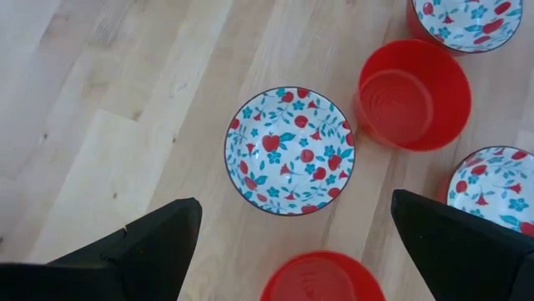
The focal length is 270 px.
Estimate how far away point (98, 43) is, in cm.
30.6
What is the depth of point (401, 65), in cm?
30.1
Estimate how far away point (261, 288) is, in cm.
28.0
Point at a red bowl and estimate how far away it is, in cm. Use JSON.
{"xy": [321, 276], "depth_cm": 28.3}
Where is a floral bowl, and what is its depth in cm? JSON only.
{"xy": [289, 151], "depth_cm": 29.2}
